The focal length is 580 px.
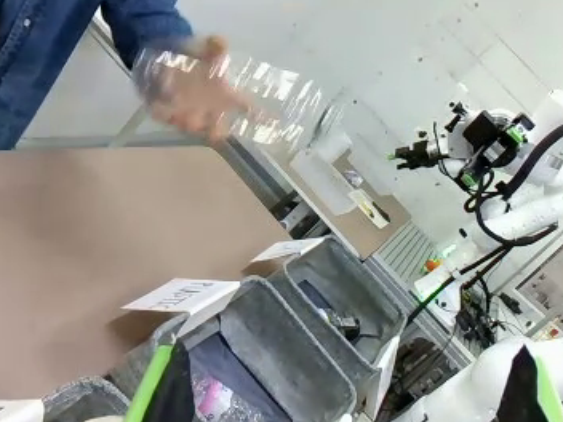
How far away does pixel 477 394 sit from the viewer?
2.831ft

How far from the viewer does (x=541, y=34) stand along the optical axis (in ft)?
8.513

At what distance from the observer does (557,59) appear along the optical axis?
2581 mm

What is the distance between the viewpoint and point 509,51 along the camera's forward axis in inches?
104.41

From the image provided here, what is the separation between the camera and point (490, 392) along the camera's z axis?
851 millimetres

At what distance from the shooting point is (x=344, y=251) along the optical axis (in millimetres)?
1160

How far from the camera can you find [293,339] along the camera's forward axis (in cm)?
80.0

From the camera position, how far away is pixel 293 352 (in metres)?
0.801

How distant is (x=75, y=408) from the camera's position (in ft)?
1.456
